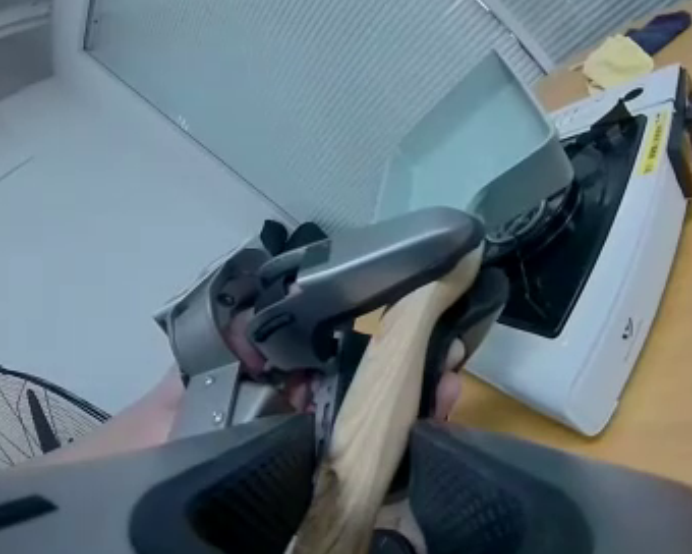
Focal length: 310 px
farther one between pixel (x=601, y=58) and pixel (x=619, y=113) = pixel (x=601, y=58)
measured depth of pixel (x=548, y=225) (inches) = 8.1
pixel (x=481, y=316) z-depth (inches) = 4.6
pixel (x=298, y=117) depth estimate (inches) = 39.3
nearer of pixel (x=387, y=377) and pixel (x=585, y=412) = pixel (x=387, y=377)
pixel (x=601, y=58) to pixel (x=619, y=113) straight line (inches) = 15.4
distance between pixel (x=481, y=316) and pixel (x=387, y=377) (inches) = 2.0
